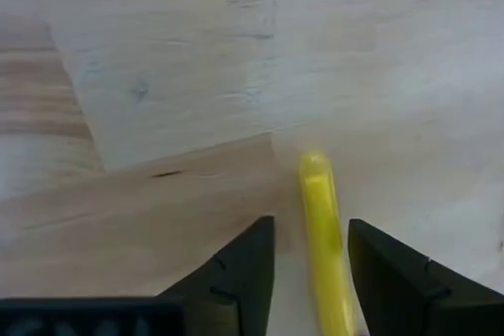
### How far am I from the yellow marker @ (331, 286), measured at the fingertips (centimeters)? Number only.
2.0

